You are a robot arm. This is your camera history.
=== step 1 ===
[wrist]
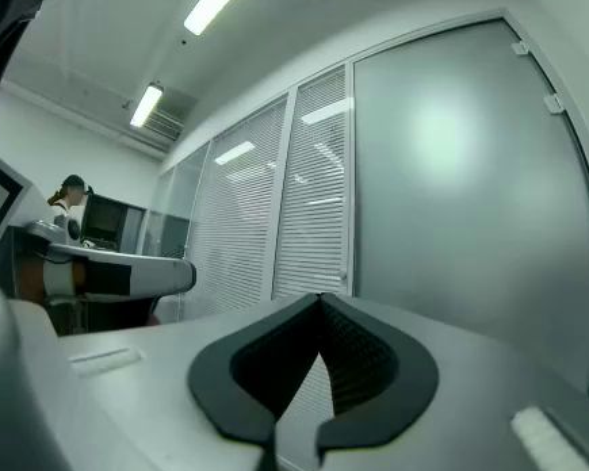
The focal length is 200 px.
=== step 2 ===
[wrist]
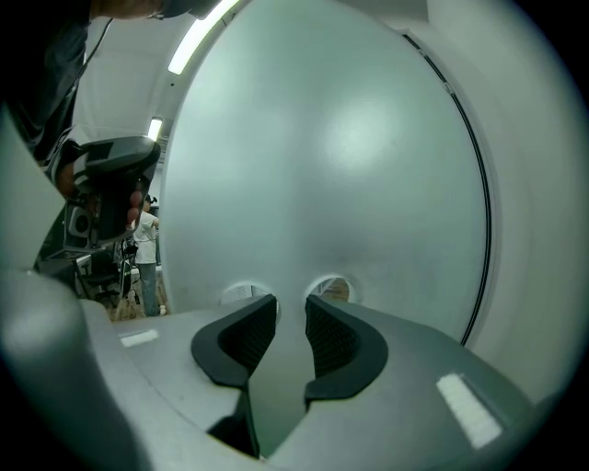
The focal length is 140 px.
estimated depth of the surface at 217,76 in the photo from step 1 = 88 inches
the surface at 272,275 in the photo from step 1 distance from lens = 39 inches
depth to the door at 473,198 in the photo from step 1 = 18 inches
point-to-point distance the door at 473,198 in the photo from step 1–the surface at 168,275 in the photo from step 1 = 27 inches
